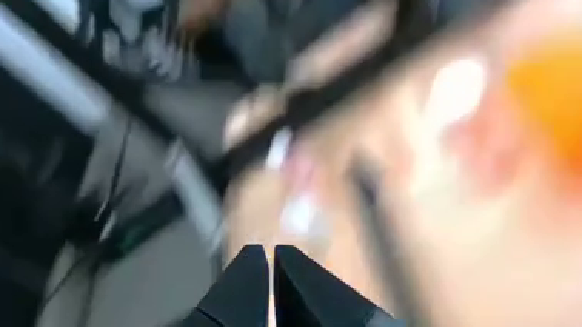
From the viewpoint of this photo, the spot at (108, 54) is 2 feet away.
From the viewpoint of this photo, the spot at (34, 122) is 12 feet away.
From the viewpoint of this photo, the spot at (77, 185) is 12 feet away.
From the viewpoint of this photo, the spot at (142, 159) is 11 feet away.
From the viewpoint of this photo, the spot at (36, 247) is 10 feet away.
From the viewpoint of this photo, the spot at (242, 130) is 3 feet away.
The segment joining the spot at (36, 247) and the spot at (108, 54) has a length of 10 feet.
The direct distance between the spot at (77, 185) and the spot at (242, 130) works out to 11 feet.
